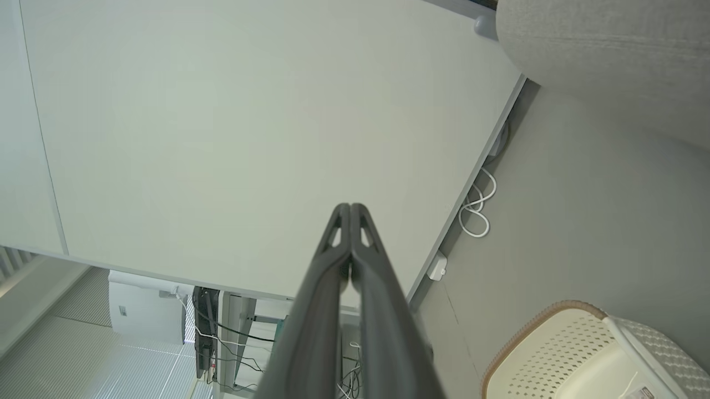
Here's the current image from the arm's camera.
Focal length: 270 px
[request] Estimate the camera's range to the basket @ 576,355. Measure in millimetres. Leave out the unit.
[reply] 428
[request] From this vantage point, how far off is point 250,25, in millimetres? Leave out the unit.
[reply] 578
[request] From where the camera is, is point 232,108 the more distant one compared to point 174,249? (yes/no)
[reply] no
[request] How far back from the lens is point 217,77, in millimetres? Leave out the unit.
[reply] 624
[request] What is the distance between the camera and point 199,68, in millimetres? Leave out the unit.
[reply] 611
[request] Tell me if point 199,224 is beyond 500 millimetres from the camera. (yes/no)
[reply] yes
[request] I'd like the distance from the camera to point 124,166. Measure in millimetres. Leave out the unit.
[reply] 715
